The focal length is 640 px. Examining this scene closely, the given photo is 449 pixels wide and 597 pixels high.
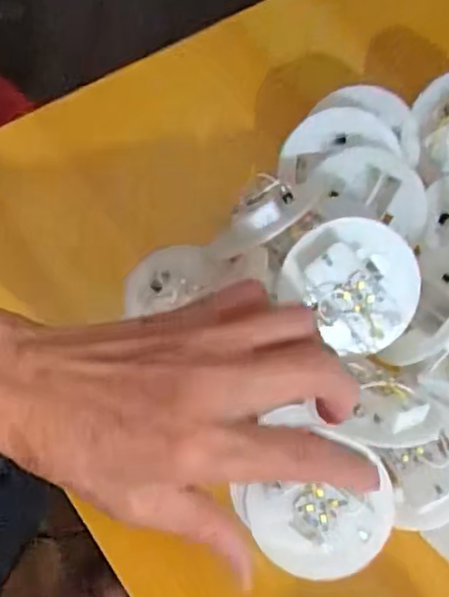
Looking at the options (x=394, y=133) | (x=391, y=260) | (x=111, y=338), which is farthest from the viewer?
(x=394, y=133)

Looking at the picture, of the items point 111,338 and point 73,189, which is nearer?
point 111,338

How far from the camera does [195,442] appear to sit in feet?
0.709

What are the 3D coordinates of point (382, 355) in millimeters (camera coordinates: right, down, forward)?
(79, 29, 320)

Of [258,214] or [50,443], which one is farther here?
[258,214]

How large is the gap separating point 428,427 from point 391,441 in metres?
0.024

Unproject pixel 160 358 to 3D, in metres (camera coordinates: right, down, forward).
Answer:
(-0.023, 0.022, 0.230)

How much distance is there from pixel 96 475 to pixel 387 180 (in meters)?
0.223

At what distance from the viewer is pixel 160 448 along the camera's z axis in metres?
0.218

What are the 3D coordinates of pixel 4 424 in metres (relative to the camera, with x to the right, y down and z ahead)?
(-0.079, 0.045, 0.225)

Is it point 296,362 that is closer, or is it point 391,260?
point 296,362

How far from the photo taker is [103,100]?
0.417 meters

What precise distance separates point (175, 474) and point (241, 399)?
0.036 m

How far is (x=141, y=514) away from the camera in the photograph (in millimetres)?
239

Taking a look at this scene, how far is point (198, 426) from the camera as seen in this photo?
216mm

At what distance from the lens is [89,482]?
0.229 m

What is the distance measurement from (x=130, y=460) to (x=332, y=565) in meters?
0.125

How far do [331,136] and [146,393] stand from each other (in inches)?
8.16

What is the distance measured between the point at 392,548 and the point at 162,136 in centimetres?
28.2

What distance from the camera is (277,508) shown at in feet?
0.953

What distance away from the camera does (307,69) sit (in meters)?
0.432

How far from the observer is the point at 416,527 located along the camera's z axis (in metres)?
0.299

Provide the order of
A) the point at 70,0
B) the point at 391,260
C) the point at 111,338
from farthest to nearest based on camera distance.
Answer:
the point at 70,0 > the point at 391,260 > the point at 111,338
